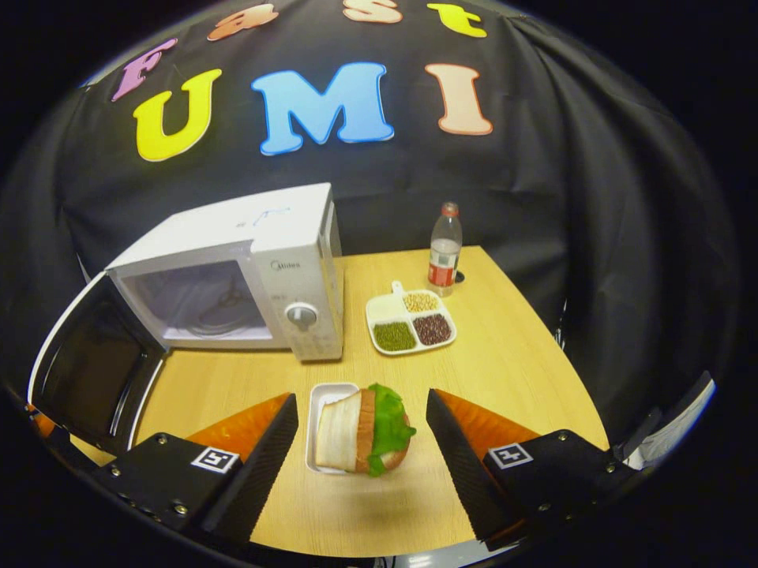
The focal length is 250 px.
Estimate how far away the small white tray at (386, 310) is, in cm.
49.7
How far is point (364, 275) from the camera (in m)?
0.63
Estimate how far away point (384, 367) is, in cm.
40.1
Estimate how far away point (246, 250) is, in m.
0.29
